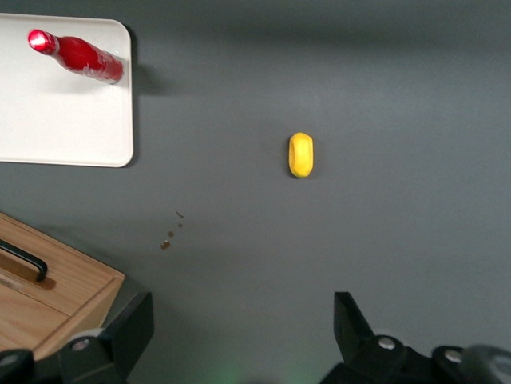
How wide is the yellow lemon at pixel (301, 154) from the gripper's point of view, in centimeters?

4.7 cm.

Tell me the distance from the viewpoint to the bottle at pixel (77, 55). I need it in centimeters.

44.4 cm.

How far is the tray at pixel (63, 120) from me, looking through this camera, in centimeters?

58.9 cm.

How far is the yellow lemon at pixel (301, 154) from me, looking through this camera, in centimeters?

55.6 cm.

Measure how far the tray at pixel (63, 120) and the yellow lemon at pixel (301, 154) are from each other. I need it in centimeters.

46.1 cm.

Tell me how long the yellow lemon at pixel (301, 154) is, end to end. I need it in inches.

3.3 in.

